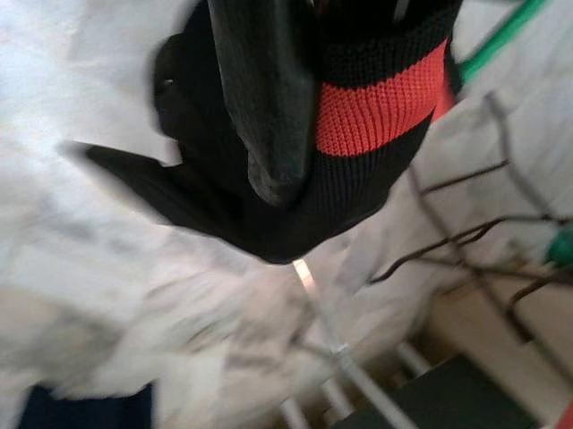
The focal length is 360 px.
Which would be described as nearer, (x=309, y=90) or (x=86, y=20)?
(x=309, y=90)

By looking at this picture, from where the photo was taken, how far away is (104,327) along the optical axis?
2.938 feet

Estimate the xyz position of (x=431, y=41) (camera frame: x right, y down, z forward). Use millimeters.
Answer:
(27, -34, 66)

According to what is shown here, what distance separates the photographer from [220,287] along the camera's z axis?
991mm

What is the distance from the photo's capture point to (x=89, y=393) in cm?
95.9

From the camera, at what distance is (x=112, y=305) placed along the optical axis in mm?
880

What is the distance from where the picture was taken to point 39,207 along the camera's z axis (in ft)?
2.373

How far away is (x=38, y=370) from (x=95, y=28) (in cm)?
80.4

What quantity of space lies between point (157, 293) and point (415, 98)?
943 mm

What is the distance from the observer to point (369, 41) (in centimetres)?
6.6

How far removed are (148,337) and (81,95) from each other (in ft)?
2.053

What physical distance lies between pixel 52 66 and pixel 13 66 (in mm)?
57

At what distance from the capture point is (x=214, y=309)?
1.019 m

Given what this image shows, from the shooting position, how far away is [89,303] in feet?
2.811

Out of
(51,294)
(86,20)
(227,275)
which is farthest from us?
(227,275)

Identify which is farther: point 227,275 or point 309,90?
point 227,275

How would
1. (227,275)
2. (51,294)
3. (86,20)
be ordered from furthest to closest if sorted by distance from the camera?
(227,275), (51,294), (86,20)

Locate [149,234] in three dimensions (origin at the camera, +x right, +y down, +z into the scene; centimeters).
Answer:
(-32.2, 3.2, 84.3)

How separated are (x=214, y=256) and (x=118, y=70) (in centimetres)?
48.2

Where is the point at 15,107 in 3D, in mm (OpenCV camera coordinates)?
(-482, -203, 633)

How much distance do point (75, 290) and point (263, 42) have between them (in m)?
0.929

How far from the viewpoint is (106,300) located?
0.869 m
